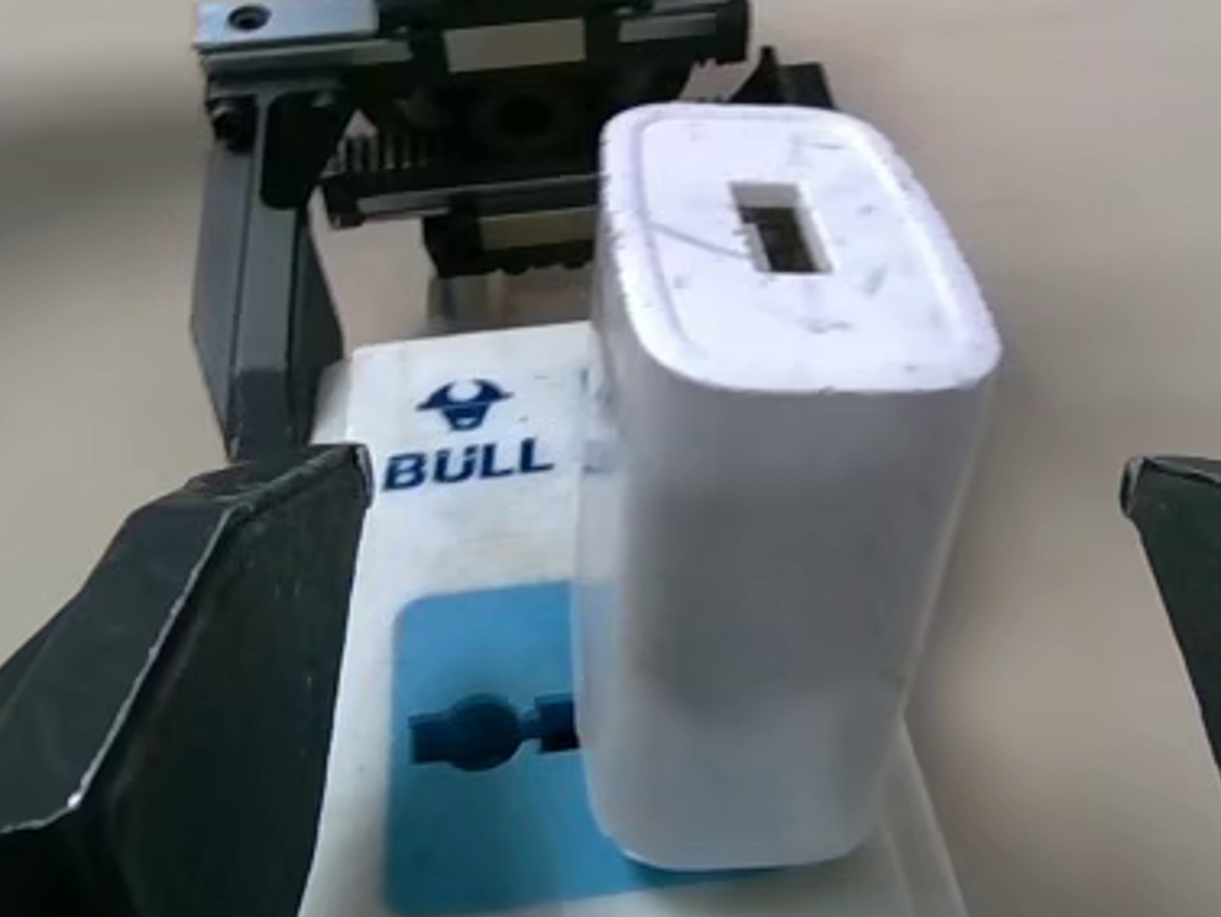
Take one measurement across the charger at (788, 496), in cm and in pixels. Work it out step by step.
Actual size ~ 6.1 cm
Edges: (769, 867), (809, 107)
Apparent size = sqrt((809 - 769)**2 + (867 - 107)**2) = 761 px
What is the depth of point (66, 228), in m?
0.26
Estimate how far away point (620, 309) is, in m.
0.09
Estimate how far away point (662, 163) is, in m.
0.10
